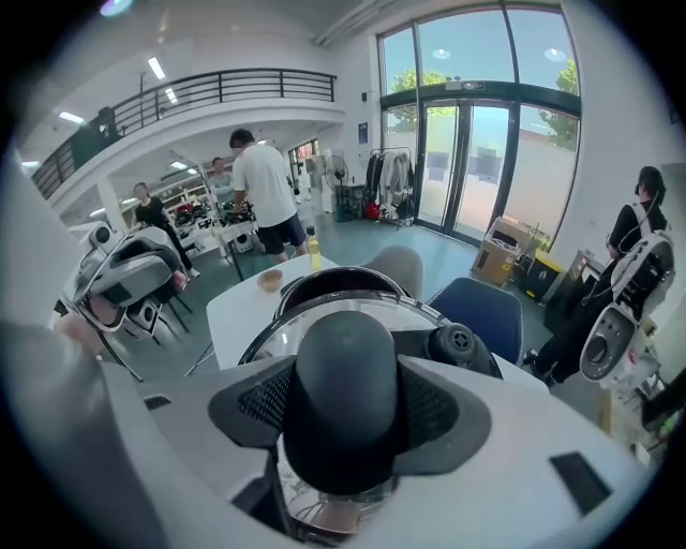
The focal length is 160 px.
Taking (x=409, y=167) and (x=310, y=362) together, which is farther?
(x=409, y=167)

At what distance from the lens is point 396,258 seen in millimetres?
981

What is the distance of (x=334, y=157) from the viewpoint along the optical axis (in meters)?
4.13

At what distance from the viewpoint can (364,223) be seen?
4.09 m

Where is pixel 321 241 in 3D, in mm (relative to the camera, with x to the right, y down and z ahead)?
(-529, -759, 3352)

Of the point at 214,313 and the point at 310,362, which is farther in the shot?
the point at 214,313

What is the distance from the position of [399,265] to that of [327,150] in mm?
4999

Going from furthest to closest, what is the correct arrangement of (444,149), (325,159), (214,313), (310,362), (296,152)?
1. (296,152)
2. (325,159)
3. (444,149)
4. (214,313)
5. (310,362)

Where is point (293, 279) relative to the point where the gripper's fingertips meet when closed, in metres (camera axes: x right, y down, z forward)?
(-0.268, -0.044, 0.712)

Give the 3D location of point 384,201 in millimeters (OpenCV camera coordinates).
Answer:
(951, -1910, 3758)

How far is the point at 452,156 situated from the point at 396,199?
1.58 meters

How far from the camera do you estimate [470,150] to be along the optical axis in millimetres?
2082

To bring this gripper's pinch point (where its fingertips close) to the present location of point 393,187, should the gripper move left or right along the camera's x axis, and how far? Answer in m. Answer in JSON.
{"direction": "right", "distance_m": 1.042}

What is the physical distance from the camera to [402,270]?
0.94 metres

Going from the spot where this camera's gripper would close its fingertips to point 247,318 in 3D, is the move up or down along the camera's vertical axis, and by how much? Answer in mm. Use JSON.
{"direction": "down", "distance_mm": 120}

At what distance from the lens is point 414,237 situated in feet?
10.66

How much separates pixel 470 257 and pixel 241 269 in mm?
4062

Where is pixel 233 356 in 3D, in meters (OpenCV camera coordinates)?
(-0.396, 0.277, 0.468)

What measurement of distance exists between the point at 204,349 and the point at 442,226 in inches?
182.41

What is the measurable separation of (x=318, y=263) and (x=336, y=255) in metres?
2.01

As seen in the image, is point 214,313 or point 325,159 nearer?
point 214,313

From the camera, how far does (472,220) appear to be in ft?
8.84

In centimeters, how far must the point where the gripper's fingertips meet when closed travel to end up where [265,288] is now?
71.6

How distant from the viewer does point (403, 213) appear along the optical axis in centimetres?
364.4

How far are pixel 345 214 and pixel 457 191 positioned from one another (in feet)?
9.56

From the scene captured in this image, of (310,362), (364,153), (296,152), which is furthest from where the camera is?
(296,152)

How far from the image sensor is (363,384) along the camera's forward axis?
0.09 m
